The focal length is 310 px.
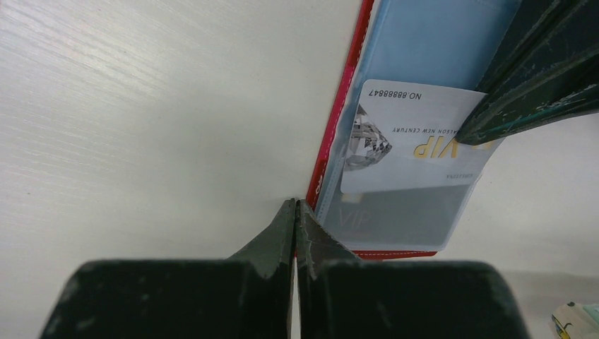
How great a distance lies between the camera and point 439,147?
152 millimetres

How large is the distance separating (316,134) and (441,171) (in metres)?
0.072

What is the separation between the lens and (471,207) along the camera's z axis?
20.0 centimetres

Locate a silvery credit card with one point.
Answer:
(410, 131)

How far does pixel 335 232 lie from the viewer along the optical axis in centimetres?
15.8

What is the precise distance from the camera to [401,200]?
161 millimetres

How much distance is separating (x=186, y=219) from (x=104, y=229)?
0.033m

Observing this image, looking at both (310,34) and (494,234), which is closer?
(310,34)

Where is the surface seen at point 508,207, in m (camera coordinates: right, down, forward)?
(0.148, 0.026, 0.213)

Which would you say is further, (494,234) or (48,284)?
(494,234)

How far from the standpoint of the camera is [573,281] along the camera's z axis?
0.969 feet

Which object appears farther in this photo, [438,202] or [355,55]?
[438,202]

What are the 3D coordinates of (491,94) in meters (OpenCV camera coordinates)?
(0.084, -0.033, 0.132)

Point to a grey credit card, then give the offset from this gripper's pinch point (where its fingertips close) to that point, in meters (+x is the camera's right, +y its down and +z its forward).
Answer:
(395,215), offset (0.054, 0.007, 0.014)

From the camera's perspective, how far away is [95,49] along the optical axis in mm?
101

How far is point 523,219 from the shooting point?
0.739 ft

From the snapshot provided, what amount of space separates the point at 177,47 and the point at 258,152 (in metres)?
0.051

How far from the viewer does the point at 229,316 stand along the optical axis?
0.100 ft

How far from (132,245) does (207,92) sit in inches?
2.98
